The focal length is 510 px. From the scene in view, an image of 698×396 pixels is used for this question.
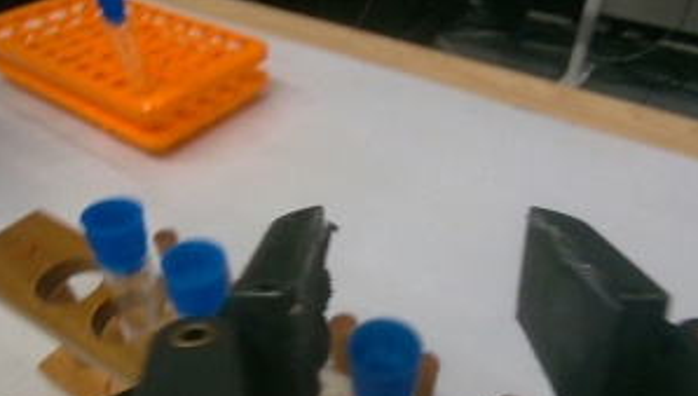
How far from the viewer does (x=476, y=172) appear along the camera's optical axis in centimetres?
35.6

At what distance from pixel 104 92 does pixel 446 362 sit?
11.55 inches

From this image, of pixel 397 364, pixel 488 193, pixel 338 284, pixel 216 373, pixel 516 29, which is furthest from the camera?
pixel 516 29

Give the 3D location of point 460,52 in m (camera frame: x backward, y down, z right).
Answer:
(-1.906, -0.540, 0.418)

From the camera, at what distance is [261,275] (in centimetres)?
7.8

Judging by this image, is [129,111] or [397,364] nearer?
[397,364]

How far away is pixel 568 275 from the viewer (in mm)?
80

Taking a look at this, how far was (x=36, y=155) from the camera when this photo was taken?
388 millimetres

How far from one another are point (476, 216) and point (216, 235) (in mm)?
163

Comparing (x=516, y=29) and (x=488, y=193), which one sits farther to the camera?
(x=516, y=29)

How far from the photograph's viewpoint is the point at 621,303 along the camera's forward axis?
67 millimetres

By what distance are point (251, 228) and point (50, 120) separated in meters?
0.22

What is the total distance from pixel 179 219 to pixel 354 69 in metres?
0.23

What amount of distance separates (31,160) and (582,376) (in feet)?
1.35

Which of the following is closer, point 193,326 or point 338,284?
point 193,326

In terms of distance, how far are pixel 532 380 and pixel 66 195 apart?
1.030ft

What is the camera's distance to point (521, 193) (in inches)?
13.26

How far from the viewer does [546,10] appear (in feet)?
6.72

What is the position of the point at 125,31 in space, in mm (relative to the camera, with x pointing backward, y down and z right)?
(-330, -104, -140)

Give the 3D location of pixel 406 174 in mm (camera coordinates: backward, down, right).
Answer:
(-357, -16, 41)

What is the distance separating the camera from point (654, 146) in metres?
0.41

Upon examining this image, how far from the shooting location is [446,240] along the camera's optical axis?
307mm

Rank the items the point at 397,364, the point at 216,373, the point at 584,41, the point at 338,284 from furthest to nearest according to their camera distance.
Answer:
the point at 584,41 > the point at 338,284 > the point at 397,364 > the point at 216,373
